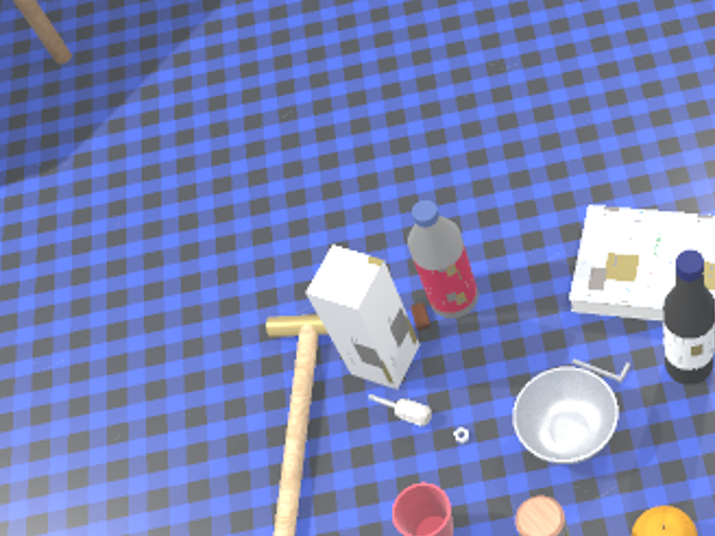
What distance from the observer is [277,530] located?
1363 mm

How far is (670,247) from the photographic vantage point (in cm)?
143.3

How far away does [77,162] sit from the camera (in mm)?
1809

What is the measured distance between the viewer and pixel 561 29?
5.648 feet

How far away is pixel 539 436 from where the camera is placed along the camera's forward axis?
136.0cm

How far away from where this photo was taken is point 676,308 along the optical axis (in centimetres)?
123.6

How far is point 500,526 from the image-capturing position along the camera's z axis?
131.8 cm

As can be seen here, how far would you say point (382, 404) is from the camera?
1.435 meters

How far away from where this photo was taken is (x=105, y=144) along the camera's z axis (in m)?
1.814
